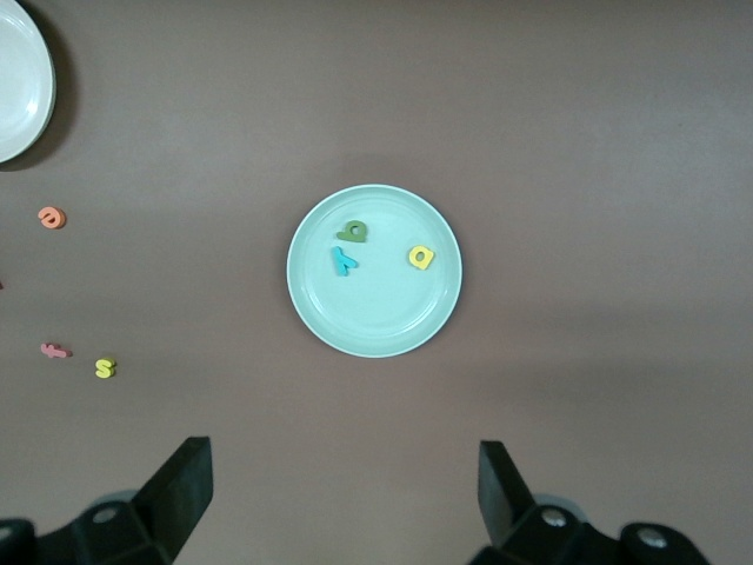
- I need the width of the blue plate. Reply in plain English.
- roughly 19.9 centimeters
